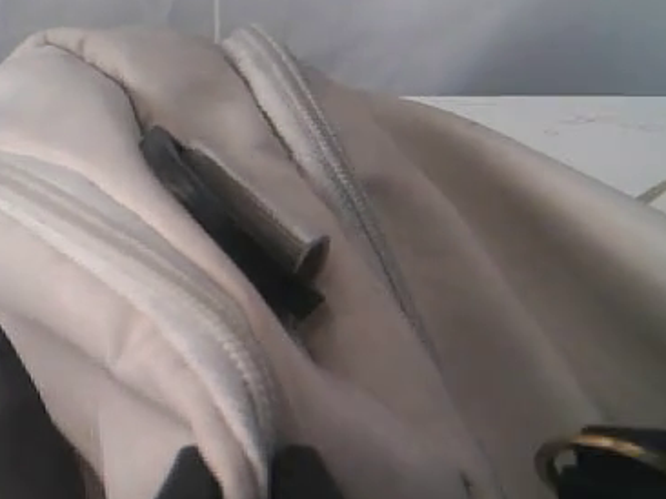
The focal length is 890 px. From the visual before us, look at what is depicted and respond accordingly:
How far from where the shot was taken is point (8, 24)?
0.566 m

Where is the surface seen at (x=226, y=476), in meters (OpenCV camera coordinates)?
(-0.012, 0.026, 0.102)

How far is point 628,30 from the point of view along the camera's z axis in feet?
2.210

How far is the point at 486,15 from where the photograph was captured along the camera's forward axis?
0.637m

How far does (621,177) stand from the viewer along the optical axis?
1.959ft

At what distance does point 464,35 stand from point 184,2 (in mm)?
198

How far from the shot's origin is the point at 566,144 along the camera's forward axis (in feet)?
2.019

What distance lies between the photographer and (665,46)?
2.271 feet

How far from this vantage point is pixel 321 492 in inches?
4.01

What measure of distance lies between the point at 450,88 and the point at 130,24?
239 millimetres

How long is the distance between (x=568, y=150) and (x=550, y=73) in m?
0.097

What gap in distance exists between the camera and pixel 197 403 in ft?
0.356

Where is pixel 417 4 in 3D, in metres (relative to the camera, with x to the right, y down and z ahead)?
(0.056, -0.165, 0.621)

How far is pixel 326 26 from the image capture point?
0.618 meters

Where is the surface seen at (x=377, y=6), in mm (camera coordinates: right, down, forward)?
(29, -163, 616)
